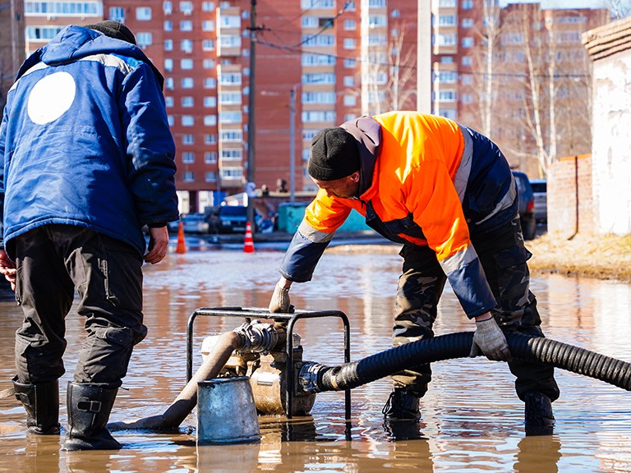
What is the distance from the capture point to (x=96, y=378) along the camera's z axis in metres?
4.58

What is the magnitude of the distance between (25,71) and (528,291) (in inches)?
99.9

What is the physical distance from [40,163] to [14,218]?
0.27m

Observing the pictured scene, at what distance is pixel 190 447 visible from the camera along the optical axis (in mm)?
4808

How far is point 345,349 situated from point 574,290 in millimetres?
9198

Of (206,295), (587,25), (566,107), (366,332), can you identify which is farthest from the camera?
(587,25)

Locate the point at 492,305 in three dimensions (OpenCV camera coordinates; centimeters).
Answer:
(74, 29, 474)

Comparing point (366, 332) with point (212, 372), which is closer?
point (212, 372)

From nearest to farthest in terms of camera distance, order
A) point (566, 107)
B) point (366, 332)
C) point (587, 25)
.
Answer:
point (366, 332) < point (566, 107) < point (587, 25)

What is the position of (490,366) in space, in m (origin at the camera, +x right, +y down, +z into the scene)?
(1.14, 0.85, 7.42)

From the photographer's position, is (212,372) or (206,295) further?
(206,295)

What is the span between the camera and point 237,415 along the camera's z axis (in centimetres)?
480

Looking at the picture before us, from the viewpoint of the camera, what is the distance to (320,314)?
17.7ft

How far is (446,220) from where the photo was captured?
469cm

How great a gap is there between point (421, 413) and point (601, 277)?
11.5 meters

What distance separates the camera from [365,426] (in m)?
5.32

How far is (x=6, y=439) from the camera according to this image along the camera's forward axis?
4936 mm

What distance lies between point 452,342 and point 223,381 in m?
1.01

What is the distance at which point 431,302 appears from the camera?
18.1ft

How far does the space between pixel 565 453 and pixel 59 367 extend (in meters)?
2.19

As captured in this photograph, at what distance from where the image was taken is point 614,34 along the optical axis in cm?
1987

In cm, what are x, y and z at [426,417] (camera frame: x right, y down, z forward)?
(54, 89, 556)

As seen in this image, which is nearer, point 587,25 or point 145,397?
point 145,397
